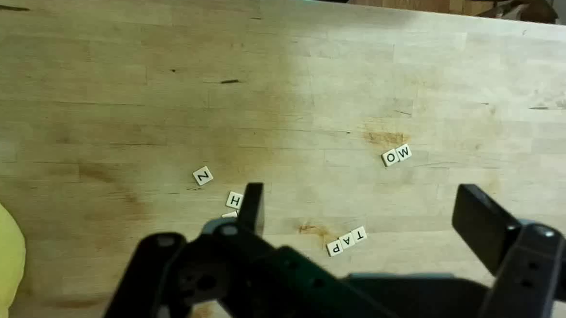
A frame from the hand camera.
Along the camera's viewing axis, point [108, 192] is 17.1 inches out.
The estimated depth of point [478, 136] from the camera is 19.7 inches.
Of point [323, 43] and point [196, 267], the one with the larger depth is point [323, 43].
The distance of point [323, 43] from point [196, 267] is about 15.4 inches.
